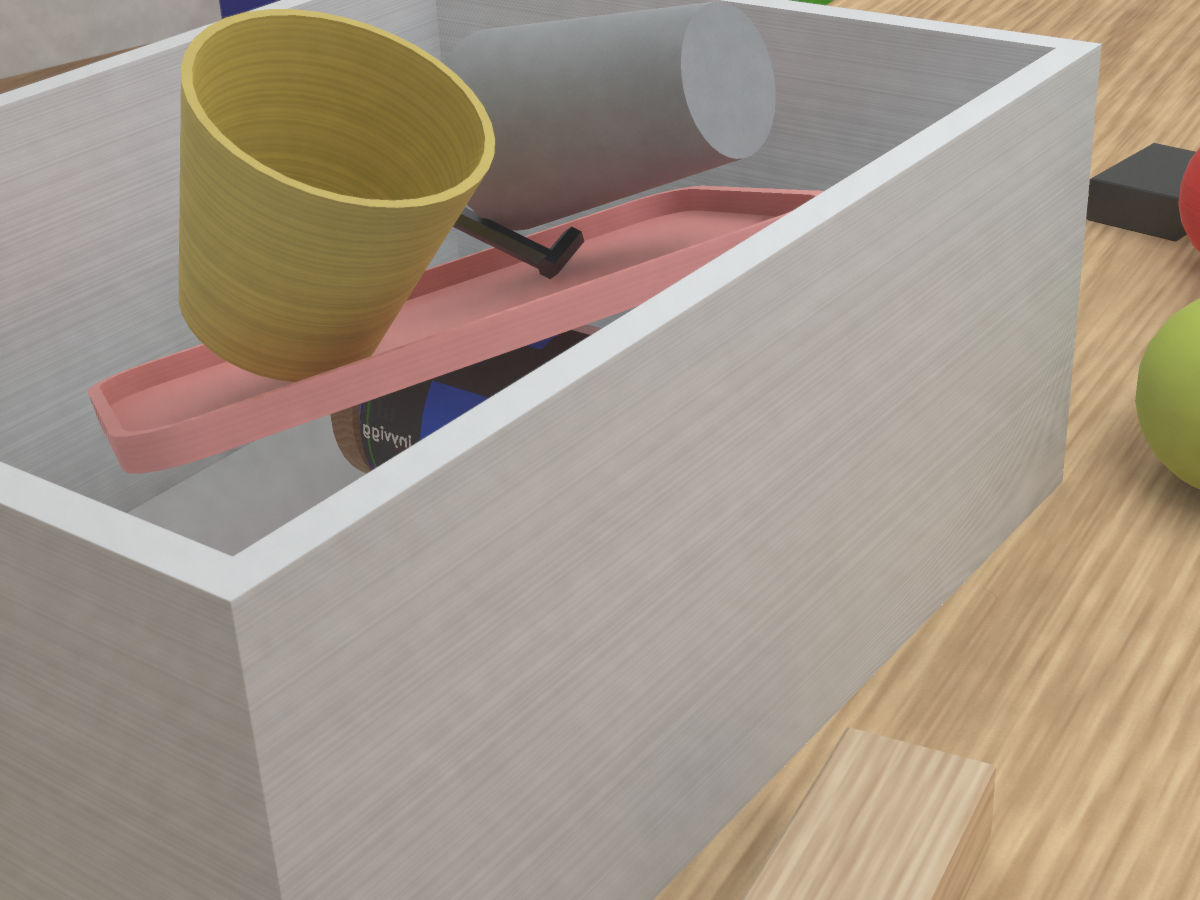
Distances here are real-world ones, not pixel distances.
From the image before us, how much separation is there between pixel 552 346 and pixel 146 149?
17.0cm

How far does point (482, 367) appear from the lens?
62.8cm

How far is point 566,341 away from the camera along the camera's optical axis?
0.626m

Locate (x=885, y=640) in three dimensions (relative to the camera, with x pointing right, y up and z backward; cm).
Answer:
(9.3, -6.2, -58.9)

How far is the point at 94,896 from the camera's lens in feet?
1.374

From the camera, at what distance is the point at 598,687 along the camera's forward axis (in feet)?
1.469

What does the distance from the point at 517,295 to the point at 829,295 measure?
5.41 inches

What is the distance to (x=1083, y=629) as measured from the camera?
605 millimetres

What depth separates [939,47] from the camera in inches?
24.94

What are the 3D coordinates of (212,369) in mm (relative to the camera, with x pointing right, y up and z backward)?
(-135, 28, -631)

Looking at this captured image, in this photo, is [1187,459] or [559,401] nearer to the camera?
[559,401]

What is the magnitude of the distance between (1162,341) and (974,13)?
65.6 cm

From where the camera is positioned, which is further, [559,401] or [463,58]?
[463,58]

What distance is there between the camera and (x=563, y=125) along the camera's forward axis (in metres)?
0.572

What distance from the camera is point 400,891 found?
15.76 inches

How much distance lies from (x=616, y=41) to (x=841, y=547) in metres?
0.171

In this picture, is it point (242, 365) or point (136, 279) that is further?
point (136, 279)
